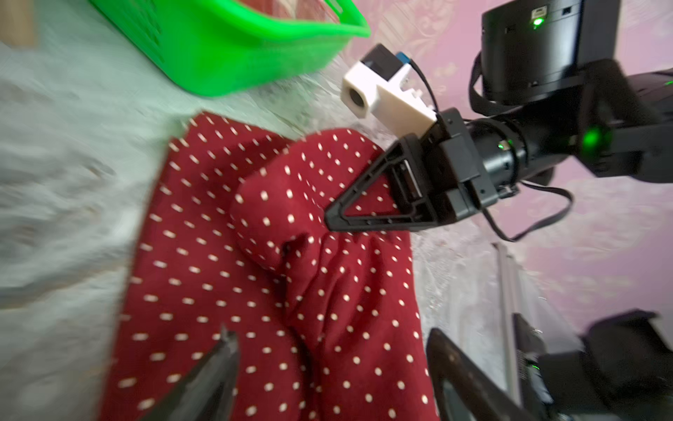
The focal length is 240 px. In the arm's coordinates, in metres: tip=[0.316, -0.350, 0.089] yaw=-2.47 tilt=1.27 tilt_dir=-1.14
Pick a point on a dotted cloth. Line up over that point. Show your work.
Dotted cloth: pixel (242, 260)
Going straight down, the gripper lands at: (263, 367)
Error right in the image ≈ -0.026 m
Error up in the image ≈ 0.058 m
Image right, in the arm's axes = (cos(yaw), sin(yaw)) = (cos(-2.47), sin(-2.47)) = (-0.783, -0.622)
Image up, in the arm's axes = (-sin(yaw), cos(yaw)) = (0.622, -0.783)
Move = error right × image right + error up × image up = -0.026 × (-0.783, -0.622) + 0.058 × (0.622, -0.783) = (0.056, -0.029) m
Target = tip + move = (0.316, -0.350) + (0.056, -0.029) = (0.372, -0.379) m
Length of the move = √(0.056² + (-0.029)²) = 0.063 m
Already lined up (within 0.02 m)? 0.063 ≥ 0.02, so no
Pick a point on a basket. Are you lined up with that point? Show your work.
Basket: pixel (221, 48)
Going straight down, the gripper lands at: (263, 367)
Error right in the image ≈ -0.094 m
Error up in the image ≈ 0.179 m
Image right, in the arm's axes = (cos(yaw), sin(yaw)) = (cos(-2.47), sin(-2.47)) = (-0.783, -0.622)
Image up, in the arm's axes = (-sin(yaw), cos(yaw)) = (0.622, -0.783)
Move = error right × image right + error up × image up = -0.094 × (-0.783, -0.622) + 0.179 × (0.622, -0.783) = (0.185, -0.082) m
Target = tip + move = (0.316, -0.350) + (0.185, -0.082) = (0.501, -0.432) m
Length of the move = √(0.185² + (-0.082)²) = 0.202 m
Lined up (within 0.02 m)? 0.202 ≥ 0.02, so no
